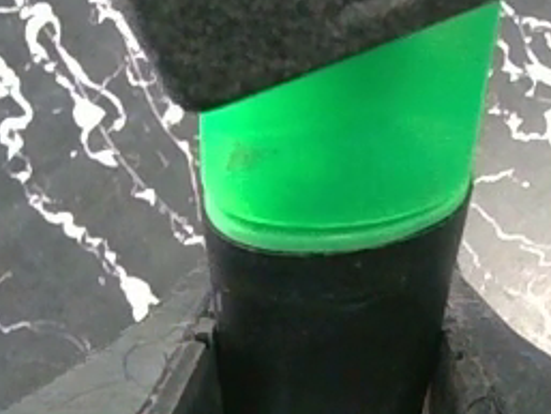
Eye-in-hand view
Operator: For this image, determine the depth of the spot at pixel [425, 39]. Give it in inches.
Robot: 3.2 inches from the camera.
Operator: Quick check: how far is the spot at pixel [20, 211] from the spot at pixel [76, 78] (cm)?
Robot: Just about 7.9 centimetres.
